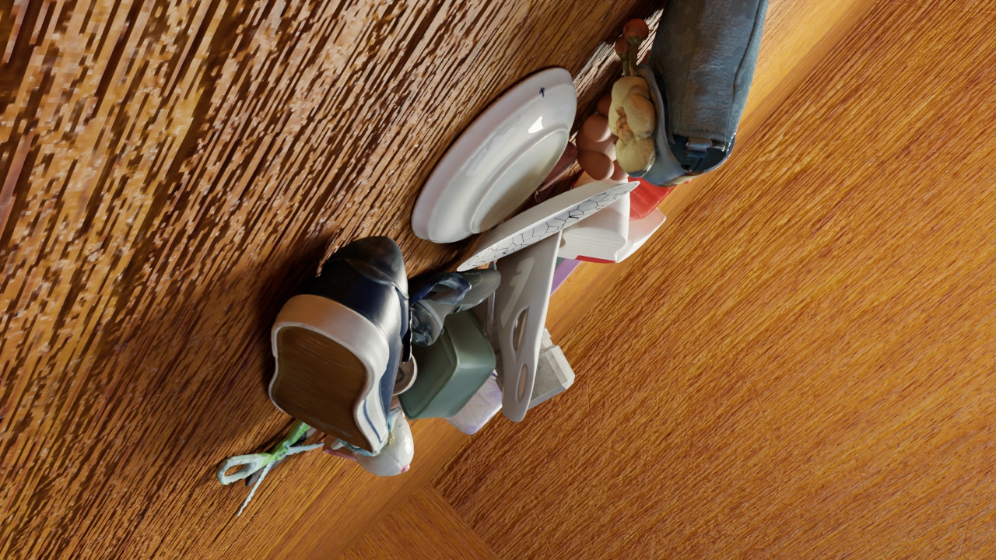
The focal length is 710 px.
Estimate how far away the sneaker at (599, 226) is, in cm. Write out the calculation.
Edges: (609, 179), (592, 258)
Physical size across the view ≈ 10.4 cm
Size in pixels = sqrt((609 - 592)^2 + (258 - 179)^2) = 81 px
Distance = focal length * physical size / size in pixels = 710 * 10.4 / 81 = 91.2 cm
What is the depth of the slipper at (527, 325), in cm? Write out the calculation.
Edges: (542, 237), (511, 421)
Physical size across the view ≈ 22.0 cm
Size in pixels = sqrt((542 - 511)^2 + (421 - 237)^2) = 187 px
Distance = focal length * physical size / size in pixels = 710 * 22.0 / 187 = 83.5 cm
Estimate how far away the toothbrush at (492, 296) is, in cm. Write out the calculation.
Edges: (495, 226), (494, 350)
Physical size across the view ≈ 13.7 cm
Size in pixels = sqrt((495 - 494)^2 + (350 - 226)^2) = 124 px
Distance = focal length * physical size / size in pixels = 710 * 13.7 / 124 = 78.4 cm
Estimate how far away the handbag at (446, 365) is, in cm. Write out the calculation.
Edges: (403, 410), (485, 336)
Physical size across the view ≈ 13.0 cm
Size in pixels = sqrt((485 - 403)^2 + (410 - 336)^2) = 110 px
Distance = focal length * physical size / size in pixels = 710 * 13.0 / 110 = 83.9 cm
